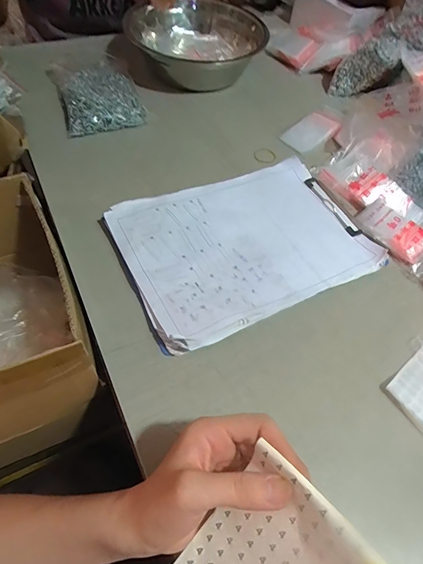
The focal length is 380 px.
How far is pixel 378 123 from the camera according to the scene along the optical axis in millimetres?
557

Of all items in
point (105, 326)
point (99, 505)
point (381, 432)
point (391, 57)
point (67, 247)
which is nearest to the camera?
point (99, 505)

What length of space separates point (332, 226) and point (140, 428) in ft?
1.117

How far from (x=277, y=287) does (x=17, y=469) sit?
0.453m

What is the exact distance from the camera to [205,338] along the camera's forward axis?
1.268 feet

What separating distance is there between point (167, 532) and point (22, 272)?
0.418 metres

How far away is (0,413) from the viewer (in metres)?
0.362

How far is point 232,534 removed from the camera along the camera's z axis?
263 mm

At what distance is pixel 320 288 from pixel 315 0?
638 mm

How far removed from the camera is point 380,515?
0.316 m

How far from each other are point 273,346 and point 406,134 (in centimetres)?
36.7

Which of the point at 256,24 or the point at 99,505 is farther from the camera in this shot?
the point at 256,24

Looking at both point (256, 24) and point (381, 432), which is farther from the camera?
point (256, 24)

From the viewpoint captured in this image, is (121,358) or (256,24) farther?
(256,24)

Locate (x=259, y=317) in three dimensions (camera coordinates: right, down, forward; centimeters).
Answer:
(5.2, 3.9, 40.8)

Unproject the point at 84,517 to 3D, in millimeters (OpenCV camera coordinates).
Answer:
(-96, 179, 284)

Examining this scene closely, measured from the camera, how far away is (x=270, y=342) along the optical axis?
402 millimetres

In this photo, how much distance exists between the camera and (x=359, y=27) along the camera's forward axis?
27.98 inches

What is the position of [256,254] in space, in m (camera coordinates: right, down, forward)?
(0.055, -0.033, 0.459)

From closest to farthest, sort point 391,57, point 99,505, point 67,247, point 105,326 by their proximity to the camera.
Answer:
point 99,505 < point 105,326 < point 67,247 < point 391,57

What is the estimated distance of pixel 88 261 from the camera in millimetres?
453

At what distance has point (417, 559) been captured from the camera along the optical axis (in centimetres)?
30.1

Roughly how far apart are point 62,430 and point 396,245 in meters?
0.480
